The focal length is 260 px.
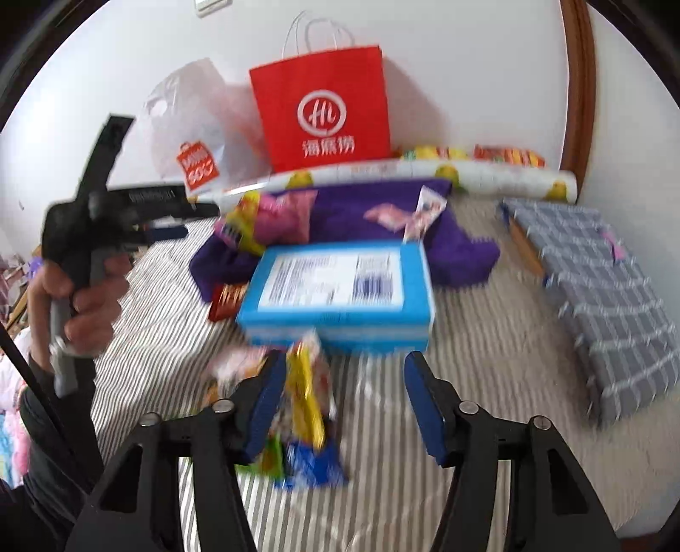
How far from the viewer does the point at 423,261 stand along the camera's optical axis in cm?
21.4

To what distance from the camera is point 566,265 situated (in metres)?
0.215

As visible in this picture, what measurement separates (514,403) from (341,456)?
0.144m

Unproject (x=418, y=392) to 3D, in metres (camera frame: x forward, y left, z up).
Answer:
(0.085, -0.026, -0.037)

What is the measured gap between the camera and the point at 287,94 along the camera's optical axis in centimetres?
34.7

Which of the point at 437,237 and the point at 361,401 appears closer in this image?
the point at 361,401

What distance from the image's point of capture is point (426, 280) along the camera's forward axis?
199mm

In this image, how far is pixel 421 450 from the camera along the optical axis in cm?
15.9

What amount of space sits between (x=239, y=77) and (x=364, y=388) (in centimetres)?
62.5

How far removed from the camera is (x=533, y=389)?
16.9cm

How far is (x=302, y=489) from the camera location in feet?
0.480

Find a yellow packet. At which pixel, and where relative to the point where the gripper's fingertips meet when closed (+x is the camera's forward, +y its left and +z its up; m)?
(306, 399), offset (0.039, 0.028, -0.040)

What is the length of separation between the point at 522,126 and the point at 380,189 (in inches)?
16.10

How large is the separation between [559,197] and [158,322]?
2.322ft

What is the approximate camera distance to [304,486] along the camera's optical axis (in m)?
0.140

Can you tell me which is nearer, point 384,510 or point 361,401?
point 384,510

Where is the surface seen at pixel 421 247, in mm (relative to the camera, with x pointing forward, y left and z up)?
(229, -69, 38)

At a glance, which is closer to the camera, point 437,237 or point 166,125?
point 437,237
